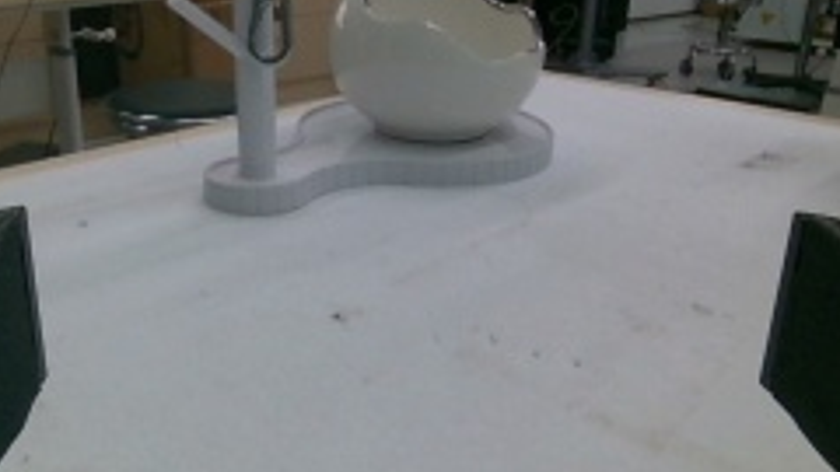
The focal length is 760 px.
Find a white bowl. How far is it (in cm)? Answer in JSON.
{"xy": [435, 50], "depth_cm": 42.6}
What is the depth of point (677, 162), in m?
0.487
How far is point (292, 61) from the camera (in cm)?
305.2
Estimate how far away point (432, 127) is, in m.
0.457
